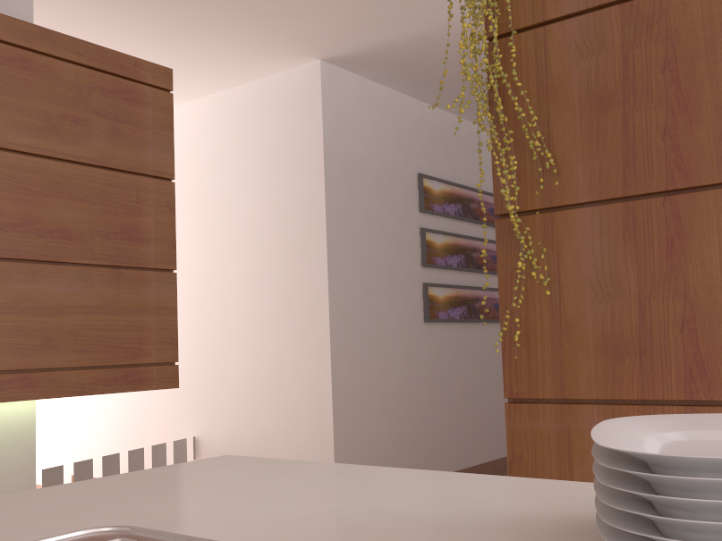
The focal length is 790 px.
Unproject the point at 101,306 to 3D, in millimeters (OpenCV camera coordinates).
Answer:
(-873, 120, 2652)

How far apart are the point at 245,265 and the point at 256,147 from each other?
26.9 inches

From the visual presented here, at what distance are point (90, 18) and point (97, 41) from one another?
0.28 meters

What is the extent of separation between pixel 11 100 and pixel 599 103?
1789 millimetres

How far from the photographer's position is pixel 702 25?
152 centimetres

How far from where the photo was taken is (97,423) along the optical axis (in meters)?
5.37

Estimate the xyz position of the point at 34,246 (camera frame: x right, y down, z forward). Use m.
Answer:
(-1.03, -0.08, 2.47)

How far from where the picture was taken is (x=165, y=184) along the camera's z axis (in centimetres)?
292

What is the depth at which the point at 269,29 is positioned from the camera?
391 centimetres

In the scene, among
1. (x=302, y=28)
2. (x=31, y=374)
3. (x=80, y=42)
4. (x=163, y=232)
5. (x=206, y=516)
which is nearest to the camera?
(x=206, y=516)

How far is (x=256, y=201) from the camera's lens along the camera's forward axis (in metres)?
4.58

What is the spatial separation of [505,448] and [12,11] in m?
4.26

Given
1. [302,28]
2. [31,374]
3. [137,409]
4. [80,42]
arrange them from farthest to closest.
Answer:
[137,409]
[302,28]
[80,42]
[31,374]

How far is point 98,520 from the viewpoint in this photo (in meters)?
0.62

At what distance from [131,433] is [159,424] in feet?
0.95

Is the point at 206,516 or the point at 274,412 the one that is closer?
the point at 206,516

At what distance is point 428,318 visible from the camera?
499cm

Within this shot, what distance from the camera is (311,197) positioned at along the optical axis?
4332 millimetres

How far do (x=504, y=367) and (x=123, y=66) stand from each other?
1.85 meters

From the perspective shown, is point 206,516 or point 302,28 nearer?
point 206,516

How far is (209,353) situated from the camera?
4.75 m

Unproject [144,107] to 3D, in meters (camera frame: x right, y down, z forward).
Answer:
(-0.79, -0.59, 2.88)

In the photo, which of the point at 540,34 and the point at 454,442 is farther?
the point at 454,442
